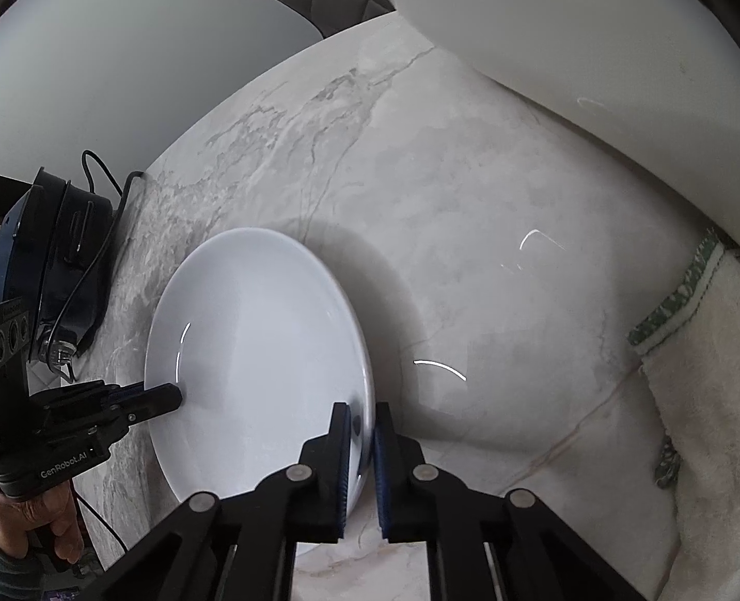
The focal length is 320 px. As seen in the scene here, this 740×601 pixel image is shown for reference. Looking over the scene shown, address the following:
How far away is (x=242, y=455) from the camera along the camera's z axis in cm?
15.8

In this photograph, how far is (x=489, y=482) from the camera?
10.6 cm

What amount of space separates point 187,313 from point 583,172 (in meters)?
0.235

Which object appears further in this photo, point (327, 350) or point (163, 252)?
point (163, 252)

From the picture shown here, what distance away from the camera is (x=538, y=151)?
0.395ft

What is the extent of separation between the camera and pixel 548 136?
0.390 ft

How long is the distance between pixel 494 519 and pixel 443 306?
0.086m

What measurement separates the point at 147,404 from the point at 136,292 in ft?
0.515

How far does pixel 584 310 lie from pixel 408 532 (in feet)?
0.330

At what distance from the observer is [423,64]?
156 mm

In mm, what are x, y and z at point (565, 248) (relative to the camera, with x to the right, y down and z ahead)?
(79, -23, 110)

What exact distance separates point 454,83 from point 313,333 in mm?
158

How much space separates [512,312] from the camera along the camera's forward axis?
0.116 meters

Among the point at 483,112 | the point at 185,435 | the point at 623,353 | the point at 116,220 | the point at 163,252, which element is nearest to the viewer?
the point at 623,353

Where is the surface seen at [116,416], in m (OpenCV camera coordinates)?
(-0.163, 0.070, 0.145)

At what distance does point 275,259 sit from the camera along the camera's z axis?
0.492 ft

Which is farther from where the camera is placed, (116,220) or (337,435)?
(116,220)

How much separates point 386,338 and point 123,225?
1.311 feet

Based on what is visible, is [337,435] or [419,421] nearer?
[337,435]

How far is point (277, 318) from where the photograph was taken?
15.7 cm

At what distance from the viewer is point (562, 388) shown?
102 mm

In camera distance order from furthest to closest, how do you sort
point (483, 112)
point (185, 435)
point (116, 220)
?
point (116, 220)
point (185, 435)
point (483, 112)

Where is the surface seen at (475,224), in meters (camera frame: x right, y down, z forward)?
(0.045, -0.033, 0.129)
